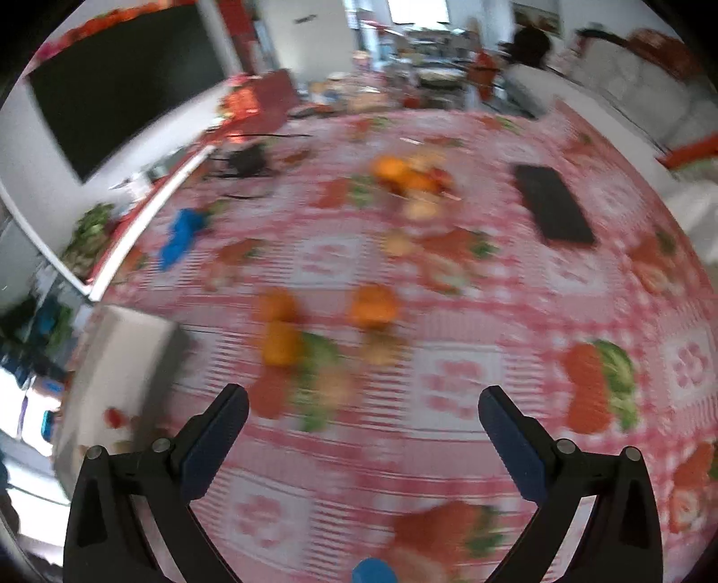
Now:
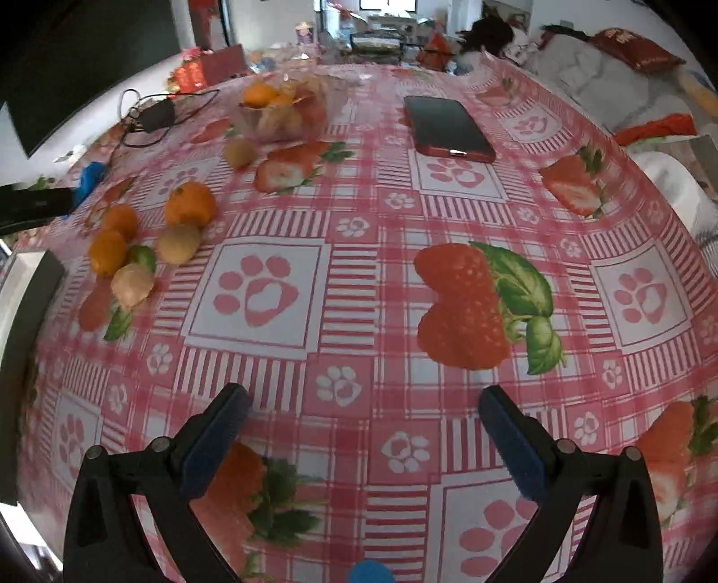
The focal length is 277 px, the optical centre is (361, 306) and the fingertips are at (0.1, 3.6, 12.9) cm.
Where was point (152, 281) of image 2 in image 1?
[346, 377]
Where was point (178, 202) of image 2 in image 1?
[373, 306]
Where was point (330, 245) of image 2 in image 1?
[503, 350]
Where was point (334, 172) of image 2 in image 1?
[488, 271]
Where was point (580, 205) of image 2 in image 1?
[655, 287]
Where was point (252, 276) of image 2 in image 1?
[453, 379]
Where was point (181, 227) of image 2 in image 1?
[369, 326]
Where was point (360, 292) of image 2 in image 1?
[530, 388]
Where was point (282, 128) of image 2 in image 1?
[428, 216]
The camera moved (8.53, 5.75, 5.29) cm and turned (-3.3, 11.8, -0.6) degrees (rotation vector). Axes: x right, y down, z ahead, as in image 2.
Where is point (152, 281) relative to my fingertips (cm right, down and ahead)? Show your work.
Match in image 1: (346, 377)
Lens distortion: too large to triangulate
Depth by eye ≈ 13.6 cm
Right of the camera ≈ -13.1 cm
Down from the camera ≈ -1.5 cm
From the fingertips = (right, down, depth) − fingertips = (-13.1, -1.5, 13.6) − (0.1, 3.6, 12.9) = (-13.2, -5.1, 0.7) cm
Between the fingers? no
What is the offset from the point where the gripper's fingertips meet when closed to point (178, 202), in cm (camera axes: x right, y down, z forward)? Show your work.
Match in image 1: (373, 306)
Lens distortion: too large to triangulate
Depth by eye ≈ 14.2 cm
Right of the camera ≈ -11.9 cm
Down from the camera ≈ -6.7 cm
From the fingertips = (right, down, depth) − fingertips = (-11.9, -6.7, 14.2) − (0.1, 3.6, 12.9) = (-12.0, -10.3, 1.3) cm
Between the fingers? no
